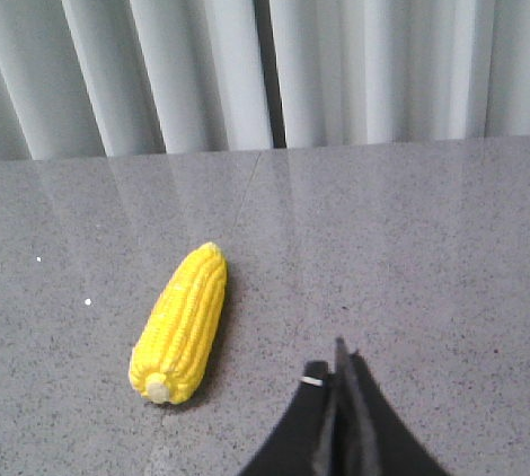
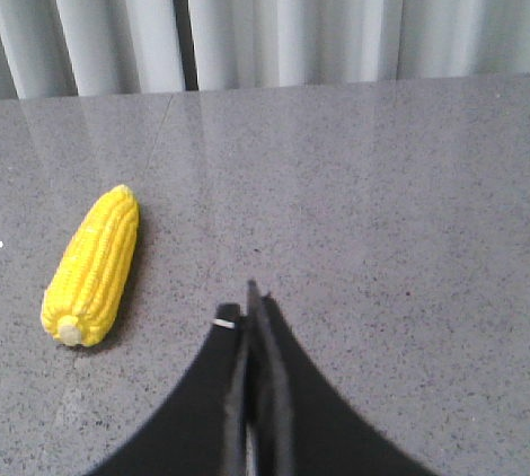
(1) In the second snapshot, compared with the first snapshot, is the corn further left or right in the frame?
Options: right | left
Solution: left
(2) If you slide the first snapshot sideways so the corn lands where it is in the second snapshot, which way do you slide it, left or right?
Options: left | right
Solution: left
